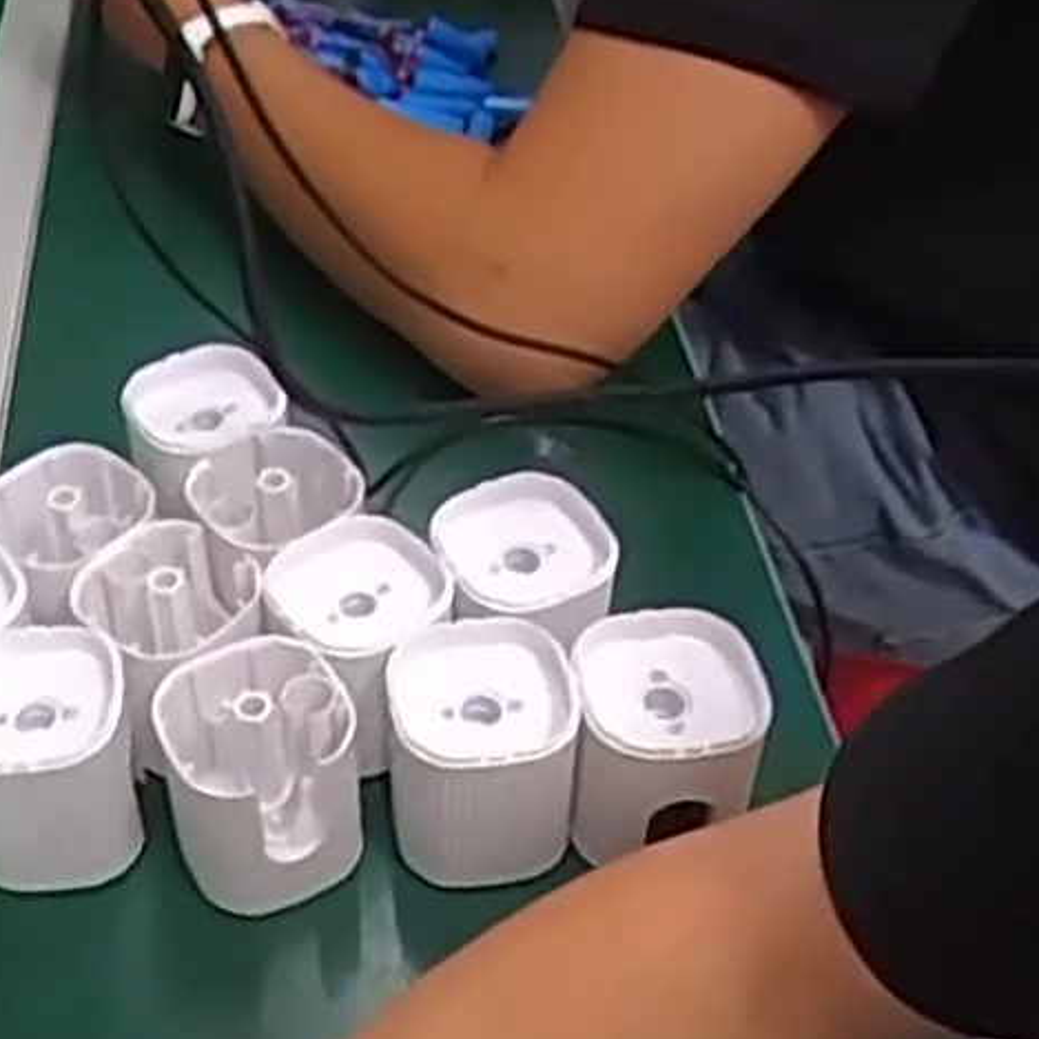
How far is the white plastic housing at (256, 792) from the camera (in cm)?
45.9
